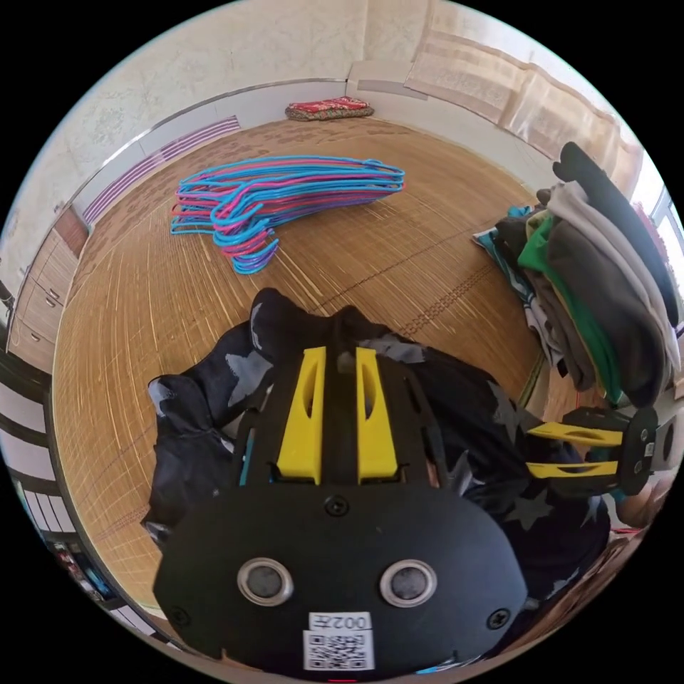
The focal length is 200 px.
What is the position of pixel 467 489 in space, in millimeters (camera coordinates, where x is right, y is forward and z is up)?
(147, 178, -169)

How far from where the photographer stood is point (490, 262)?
1.134 feet

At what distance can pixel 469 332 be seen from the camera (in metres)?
0.274

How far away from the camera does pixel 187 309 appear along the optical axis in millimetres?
271

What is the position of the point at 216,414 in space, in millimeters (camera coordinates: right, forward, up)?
(-155, 205, -80)

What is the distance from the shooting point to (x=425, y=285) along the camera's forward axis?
0.304 metres

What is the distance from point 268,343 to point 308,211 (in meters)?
0.298

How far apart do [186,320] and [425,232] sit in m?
0.481

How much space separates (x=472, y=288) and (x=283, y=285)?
0.325 m

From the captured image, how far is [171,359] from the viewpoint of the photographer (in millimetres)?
239

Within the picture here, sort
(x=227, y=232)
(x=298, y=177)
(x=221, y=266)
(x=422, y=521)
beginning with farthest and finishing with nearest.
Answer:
(x=221, y=266) > (x=298, y=177) > (x=227, y=232) > (x=422, y=521)

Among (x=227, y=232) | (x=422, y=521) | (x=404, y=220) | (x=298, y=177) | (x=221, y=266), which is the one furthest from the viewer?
(x=404, y=220)

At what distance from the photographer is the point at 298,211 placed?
1.089ft

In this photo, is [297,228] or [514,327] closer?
[514,327]

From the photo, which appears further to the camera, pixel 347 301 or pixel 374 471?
pixel 347 301

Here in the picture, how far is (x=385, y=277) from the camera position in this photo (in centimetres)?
30.5

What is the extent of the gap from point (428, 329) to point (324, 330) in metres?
0.150

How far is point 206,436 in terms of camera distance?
193mm

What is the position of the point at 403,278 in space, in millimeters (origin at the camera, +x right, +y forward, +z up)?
(96, 306, 112)

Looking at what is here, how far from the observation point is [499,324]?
28.5 cm

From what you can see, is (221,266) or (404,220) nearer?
(221,266)

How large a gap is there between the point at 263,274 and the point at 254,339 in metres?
0.133

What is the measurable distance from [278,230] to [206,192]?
17.4 cm
